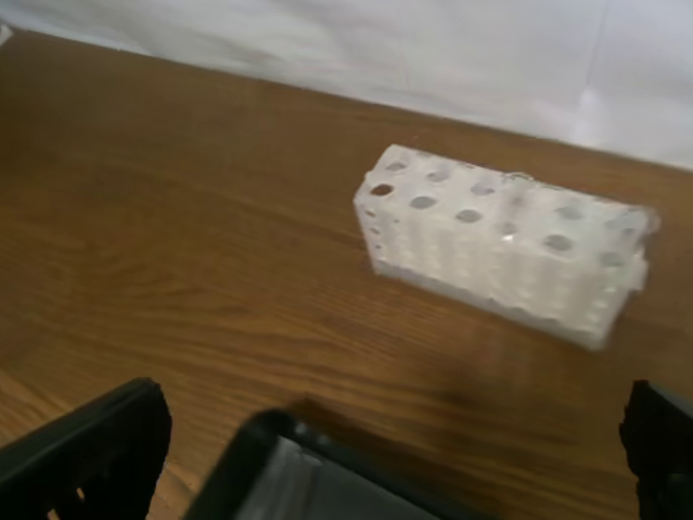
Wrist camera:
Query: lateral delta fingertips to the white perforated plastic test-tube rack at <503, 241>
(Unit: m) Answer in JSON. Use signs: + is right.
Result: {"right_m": 0.063}
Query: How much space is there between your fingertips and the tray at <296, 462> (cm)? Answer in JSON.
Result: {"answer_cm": 23.6}
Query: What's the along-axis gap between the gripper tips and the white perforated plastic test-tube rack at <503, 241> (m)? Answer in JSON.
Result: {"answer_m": 0.190}
